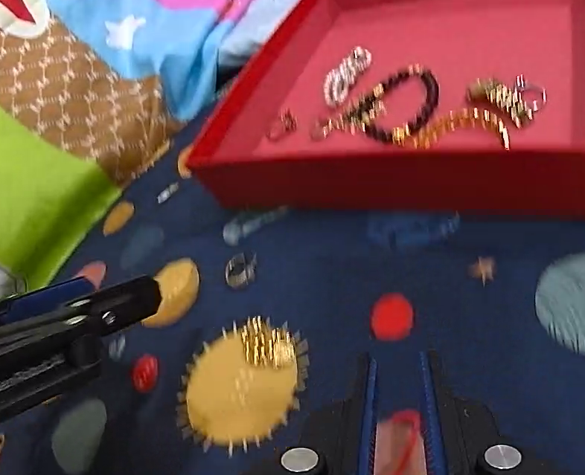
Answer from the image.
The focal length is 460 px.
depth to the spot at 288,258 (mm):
252
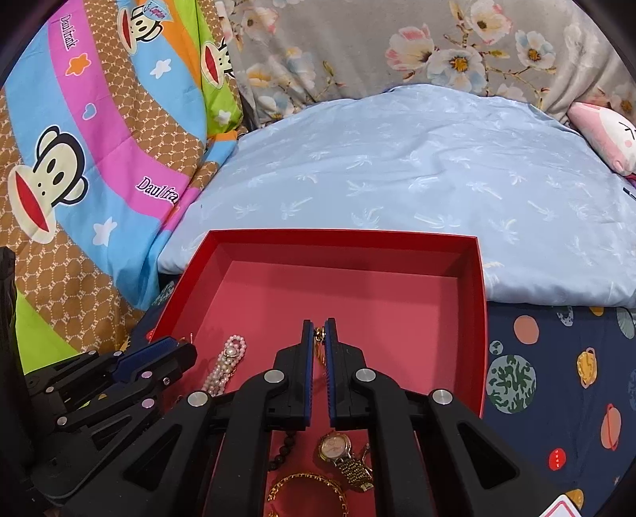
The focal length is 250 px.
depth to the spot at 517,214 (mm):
219
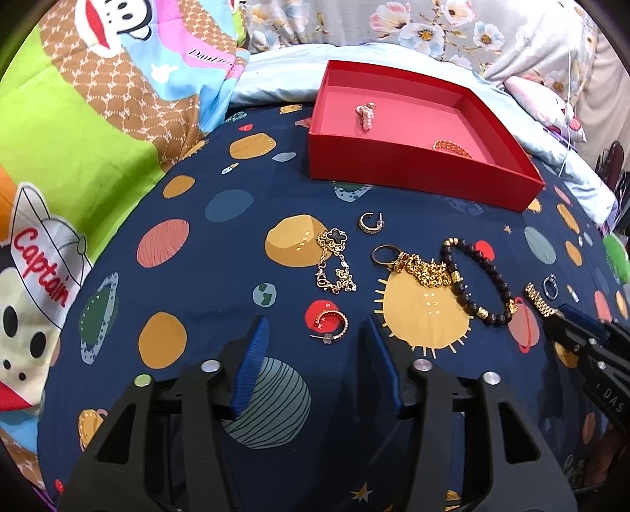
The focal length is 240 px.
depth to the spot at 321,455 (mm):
84
